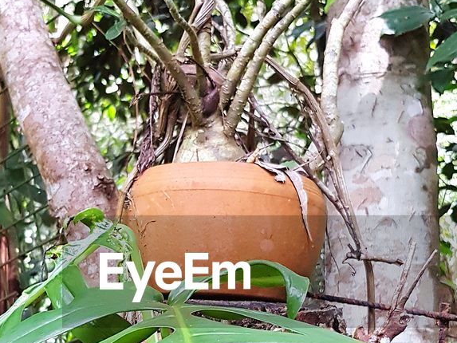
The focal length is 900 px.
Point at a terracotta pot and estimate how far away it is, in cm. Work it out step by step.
Pixel: (226, 218)
Opposite edges: (130, 202), (322, 233)
Span in pixels = sqrt((322 - 130)^2 + (233 - 202)^2) = 194 px
Physical span: about 24.0 cm
Depth = focal length * physical span / span in pixels = 900 * 24.0 / 194 = 111.3 cm
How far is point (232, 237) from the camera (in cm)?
110.4
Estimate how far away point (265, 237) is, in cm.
111.1
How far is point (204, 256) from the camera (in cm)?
110.8
